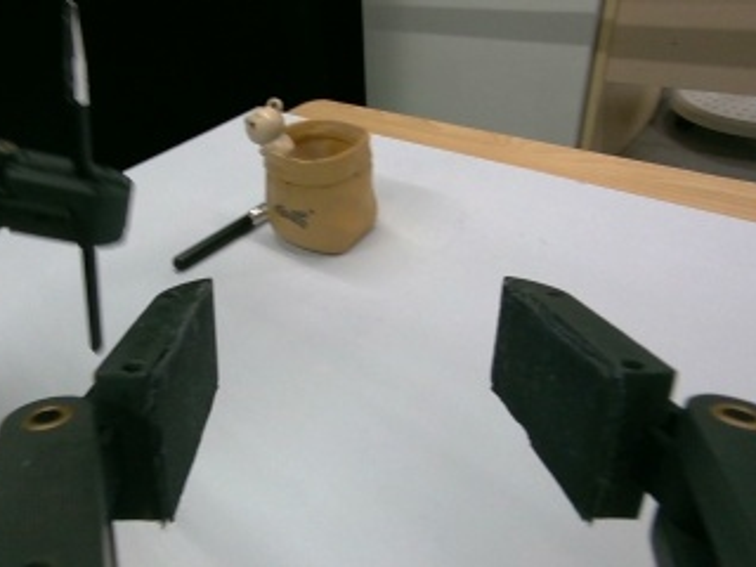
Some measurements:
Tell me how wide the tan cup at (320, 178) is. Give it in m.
0.073 m
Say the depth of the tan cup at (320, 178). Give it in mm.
340 mm
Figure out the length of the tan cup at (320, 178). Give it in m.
0.103 m
